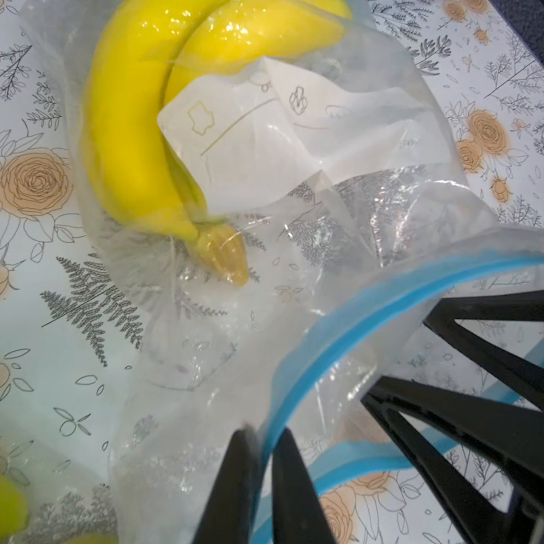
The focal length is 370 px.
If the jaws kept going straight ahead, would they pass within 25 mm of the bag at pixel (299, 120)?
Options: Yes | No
No
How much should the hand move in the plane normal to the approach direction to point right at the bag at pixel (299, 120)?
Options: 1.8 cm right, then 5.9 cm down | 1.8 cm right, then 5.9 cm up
1.8 cm right, then 5.9 cm up
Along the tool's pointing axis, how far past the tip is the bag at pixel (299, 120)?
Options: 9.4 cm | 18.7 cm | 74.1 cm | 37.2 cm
9.4 cm
